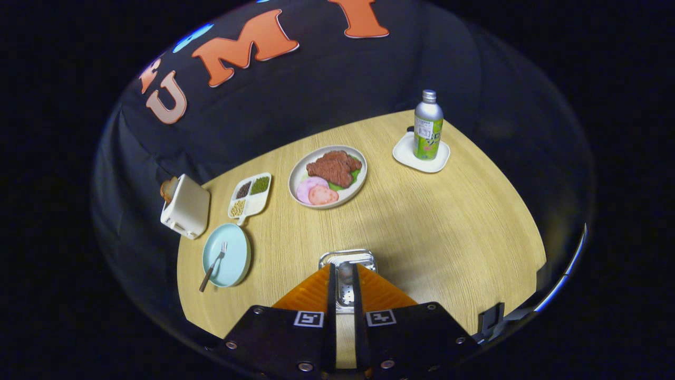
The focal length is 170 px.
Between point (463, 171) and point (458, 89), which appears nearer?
point (463, 171)

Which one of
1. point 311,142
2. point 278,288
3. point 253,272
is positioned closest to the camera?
point 278,288

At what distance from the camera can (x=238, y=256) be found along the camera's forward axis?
36.5 cm

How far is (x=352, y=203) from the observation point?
382 mm

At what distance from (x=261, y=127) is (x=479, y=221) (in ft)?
2.644

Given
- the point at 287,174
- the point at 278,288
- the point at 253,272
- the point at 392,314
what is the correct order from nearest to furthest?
the point at 392,314 → the point at 278,288 → the point at 253,272 → the point at 287,174

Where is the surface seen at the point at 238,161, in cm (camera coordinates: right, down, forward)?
(-53.5, -21.2, 76.8)

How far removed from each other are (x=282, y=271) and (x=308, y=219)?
0.148 m

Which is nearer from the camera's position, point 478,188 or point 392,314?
point 392,314

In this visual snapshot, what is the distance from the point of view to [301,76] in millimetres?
433

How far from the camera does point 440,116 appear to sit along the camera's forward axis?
0.274m

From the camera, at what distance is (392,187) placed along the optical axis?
14.97 inches

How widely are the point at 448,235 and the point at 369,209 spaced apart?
177mm

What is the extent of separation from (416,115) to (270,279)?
51.6 cm

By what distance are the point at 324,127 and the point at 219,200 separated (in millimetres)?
537

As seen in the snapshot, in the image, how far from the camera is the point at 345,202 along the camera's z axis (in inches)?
15.31

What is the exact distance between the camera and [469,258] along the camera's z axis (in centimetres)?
24.2

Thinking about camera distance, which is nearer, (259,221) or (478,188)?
(478,188)

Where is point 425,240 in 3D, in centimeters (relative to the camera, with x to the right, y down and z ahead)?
(16.0, 9.5, 29.3)

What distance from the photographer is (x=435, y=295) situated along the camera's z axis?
0.741ft

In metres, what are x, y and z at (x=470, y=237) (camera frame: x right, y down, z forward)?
(0.256, 0.093, 0.263)

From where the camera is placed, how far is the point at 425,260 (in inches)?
10.65

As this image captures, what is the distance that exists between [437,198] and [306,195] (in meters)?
0.304
